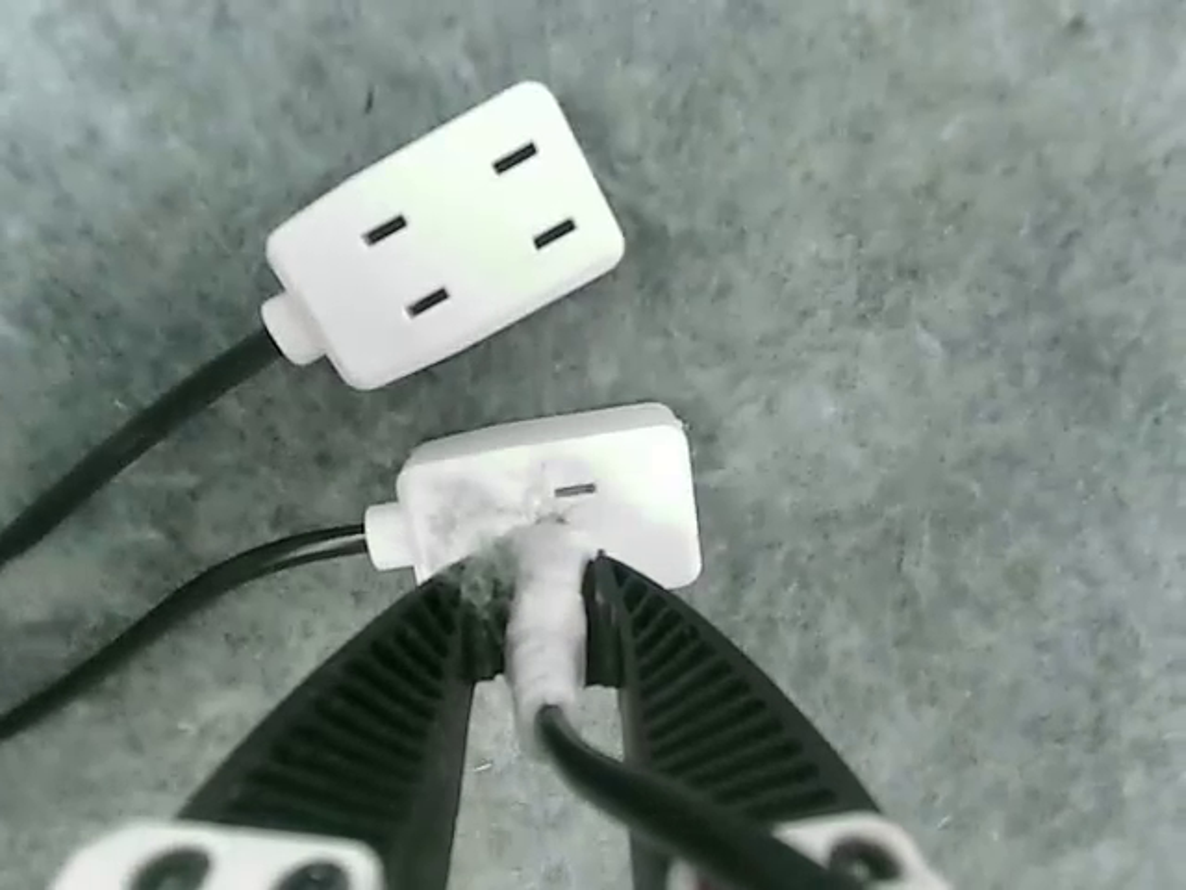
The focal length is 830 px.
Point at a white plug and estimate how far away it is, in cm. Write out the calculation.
Pixel: (479, 223)
Edge pixels: (273, 334), (586, 165)
Size in the image = √((586 − 273)² + (334 − 165)²) = 356 px
Real size ≈ 5.7 cm
Distance from the camera = focal length × real size ÷ size in the image = 830 × 5.7 ÷ 356 = 13.3 cm
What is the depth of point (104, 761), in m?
0.171
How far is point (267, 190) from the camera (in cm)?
14.0
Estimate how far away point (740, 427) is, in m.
0.156
